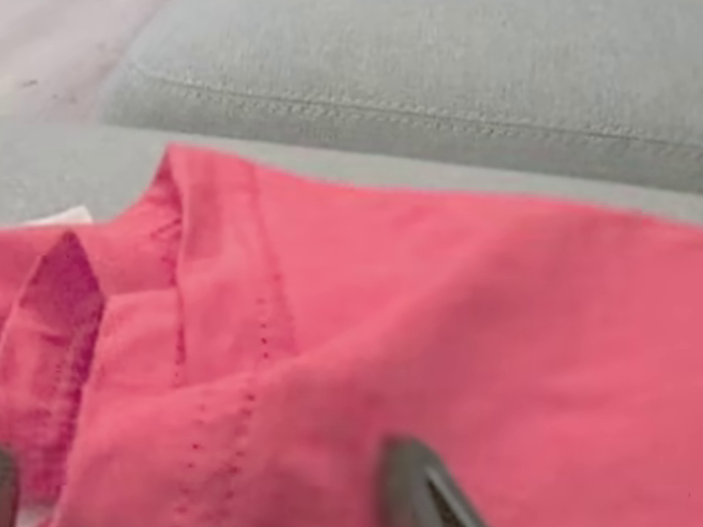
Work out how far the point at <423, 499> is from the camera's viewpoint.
~9.6 centimeters
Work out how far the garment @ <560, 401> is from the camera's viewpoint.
~12.2 centimeters
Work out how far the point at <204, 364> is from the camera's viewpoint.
~12.4 centimeters
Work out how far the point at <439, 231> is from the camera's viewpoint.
~14.8 centimeters
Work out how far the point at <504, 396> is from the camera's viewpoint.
~12.1 centimeters
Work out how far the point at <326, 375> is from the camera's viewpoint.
~10.8 centimeters
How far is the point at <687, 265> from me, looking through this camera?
~14.5 centimeters
